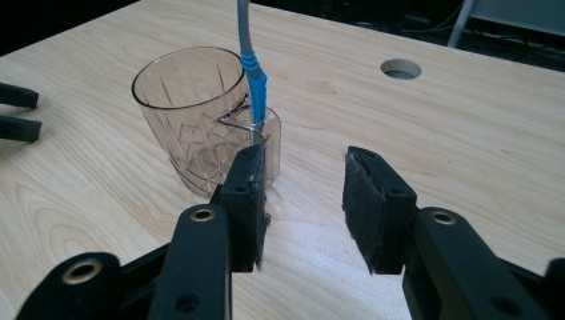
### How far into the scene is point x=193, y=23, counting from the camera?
50.8 cm

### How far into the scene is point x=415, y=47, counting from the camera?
40.3 cm

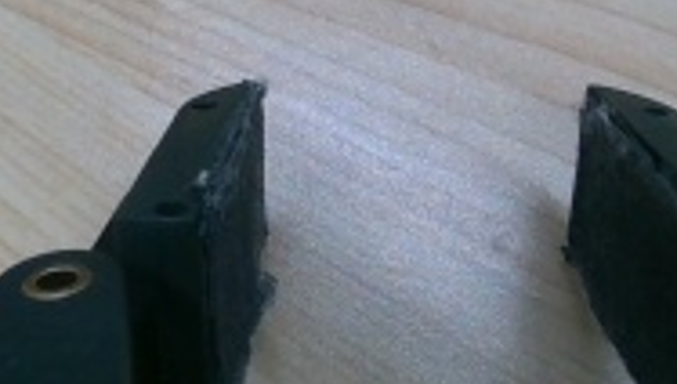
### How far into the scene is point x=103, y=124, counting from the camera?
11.8 cm

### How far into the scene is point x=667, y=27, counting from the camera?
12.4 cm

